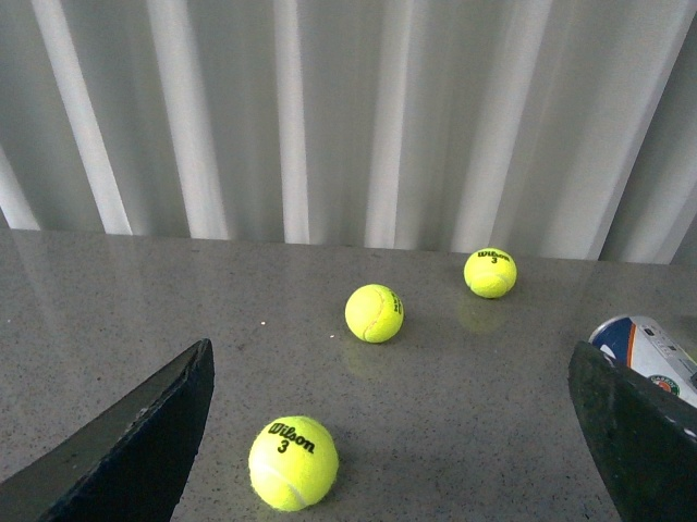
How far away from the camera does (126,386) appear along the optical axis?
432 mm

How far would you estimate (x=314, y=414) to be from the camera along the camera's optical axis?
415mm

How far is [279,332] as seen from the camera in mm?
517

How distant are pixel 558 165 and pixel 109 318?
0.656 m

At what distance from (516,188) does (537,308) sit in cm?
18.8

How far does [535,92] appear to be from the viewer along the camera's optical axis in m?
0.579

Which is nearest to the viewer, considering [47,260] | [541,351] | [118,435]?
[118,435]

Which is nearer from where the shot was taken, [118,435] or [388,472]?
[118,435]

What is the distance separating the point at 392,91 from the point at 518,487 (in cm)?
47.9

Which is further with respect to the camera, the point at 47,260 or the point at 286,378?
the point at 47,260

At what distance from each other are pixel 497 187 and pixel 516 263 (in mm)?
137

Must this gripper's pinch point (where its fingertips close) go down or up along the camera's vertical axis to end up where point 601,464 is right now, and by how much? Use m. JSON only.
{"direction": "down", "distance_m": 0.019}

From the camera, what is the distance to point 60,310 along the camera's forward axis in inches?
20.86

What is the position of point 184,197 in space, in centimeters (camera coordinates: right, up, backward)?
(-25.7, 11.0, -68.0)

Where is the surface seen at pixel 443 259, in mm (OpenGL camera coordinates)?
(153, 13, -695)

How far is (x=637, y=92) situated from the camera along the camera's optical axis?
0.568 m

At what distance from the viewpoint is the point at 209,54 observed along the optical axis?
563mm

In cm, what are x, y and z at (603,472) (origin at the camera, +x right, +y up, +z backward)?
(5.2, -4.2, -8.8)

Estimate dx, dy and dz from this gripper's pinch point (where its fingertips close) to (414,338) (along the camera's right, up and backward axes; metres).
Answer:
(0.070, -0.064, -0.420)

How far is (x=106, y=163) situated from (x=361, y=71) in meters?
0.391

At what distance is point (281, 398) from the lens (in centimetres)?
43.0

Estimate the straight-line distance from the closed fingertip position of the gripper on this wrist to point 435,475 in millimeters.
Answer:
315

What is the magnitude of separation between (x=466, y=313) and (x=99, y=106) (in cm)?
57.0

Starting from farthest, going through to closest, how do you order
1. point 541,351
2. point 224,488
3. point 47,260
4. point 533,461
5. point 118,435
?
point 47,260
point 541,351
point 533,461
point 224,488
point 118,435

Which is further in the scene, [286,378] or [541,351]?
[541,351]

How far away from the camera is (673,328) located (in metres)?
0.571

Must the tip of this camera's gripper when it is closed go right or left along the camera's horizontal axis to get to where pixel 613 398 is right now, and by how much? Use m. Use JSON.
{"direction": "right", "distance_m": 0.043}
